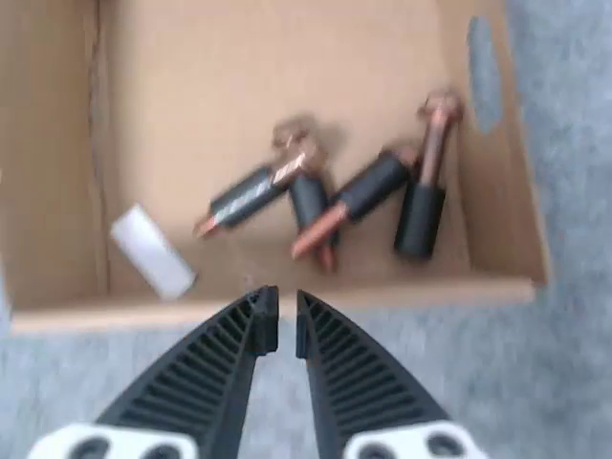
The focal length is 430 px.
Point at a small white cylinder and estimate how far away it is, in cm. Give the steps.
Position in the image: (154, 251)
Edges: (121, 215), (184, 293)
Span in the image = √((184 - 121)² + (293 - 215)²) = 100 px
Physical span ≈ 5.2 cm
Distance = focal length · physical span / span in the image = 430 · 5.2 / 100 = 22.4 cm
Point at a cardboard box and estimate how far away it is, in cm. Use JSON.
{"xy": [497, 143], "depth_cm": 17.2}
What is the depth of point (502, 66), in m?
0.164
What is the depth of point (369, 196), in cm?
19.6
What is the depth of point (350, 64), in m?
0.223
